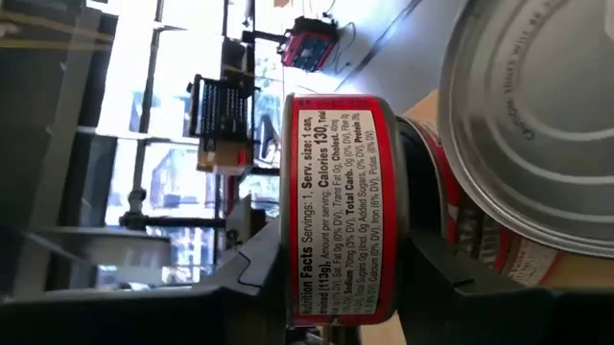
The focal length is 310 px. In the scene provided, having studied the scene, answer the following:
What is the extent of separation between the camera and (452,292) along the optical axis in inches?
2.37

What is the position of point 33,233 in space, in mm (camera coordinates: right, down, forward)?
(-633, 139, 695)

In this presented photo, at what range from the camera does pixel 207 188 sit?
10.932 feet

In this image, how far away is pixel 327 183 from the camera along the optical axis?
8.2cm

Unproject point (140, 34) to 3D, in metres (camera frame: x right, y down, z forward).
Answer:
(-1.906, -1.527, 3.411)

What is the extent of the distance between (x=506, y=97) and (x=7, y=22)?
438.8 cm

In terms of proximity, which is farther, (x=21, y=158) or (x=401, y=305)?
(x=21, y=158)

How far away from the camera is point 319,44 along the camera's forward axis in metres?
2.718

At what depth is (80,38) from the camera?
3174mm

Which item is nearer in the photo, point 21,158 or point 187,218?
point 187,218

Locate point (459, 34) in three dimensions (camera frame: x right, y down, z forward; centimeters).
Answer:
(4.7, -4.4, 9.9)

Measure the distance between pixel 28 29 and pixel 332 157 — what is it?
4.285 meters

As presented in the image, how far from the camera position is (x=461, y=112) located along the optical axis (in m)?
0.100

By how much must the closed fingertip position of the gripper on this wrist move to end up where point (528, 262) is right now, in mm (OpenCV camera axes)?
(76, 18, 14)

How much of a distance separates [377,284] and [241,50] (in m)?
2.692

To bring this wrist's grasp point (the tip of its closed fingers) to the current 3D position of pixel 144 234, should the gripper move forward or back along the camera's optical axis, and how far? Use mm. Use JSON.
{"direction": "forward", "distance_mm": 669}

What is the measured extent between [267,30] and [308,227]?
3.312m

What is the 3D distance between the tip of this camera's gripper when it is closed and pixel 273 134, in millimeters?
3214

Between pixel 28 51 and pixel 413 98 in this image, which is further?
pixel 28 51

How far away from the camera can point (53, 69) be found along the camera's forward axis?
3.019 metres

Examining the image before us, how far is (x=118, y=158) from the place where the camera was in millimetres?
3145

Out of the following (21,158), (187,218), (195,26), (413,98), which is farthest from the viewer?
(195,26)

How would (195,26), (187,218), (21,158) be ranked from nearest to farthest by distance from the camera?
(187,218)
(21,158)
(195,26)

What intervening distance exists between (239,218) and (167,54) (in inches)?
128.76

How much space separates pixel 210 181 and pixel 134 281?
3.838 ft

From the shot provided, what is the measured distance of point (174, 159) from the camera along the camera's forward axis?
330.5 cm

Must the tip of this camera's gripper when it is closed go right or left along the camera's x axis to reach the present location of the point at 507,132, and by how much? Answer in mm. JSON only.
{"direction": "right", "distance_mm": 45}
